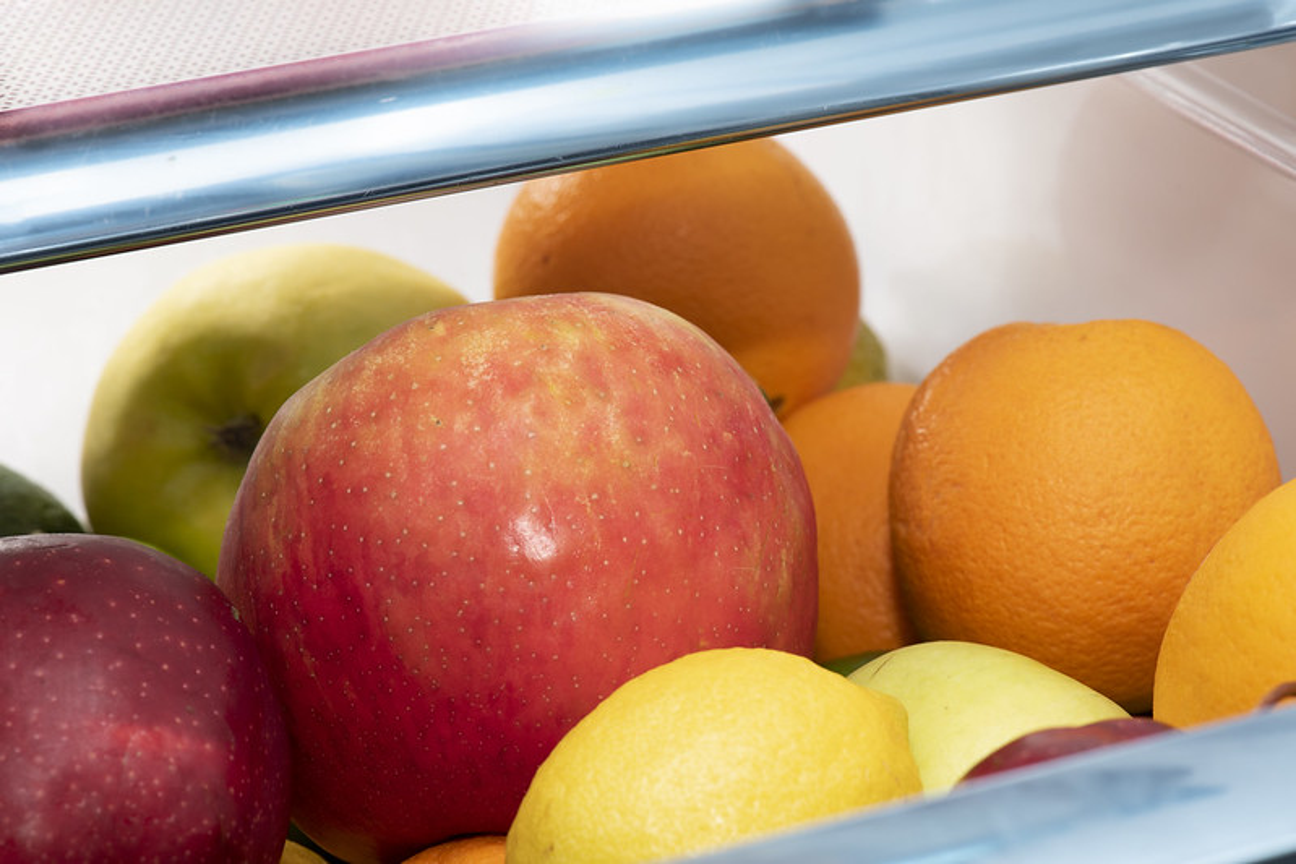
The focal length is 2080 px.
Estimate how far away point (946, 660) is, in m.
0.37
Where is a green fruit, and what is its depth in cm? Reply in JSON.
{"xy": [227, 383], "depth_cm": 47.3}
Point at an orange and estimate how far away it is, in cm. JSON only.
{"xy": [1072, 491], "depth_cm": 38.4}
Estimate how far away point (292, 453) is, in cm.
36.2
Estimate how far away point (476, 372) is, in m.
0.36
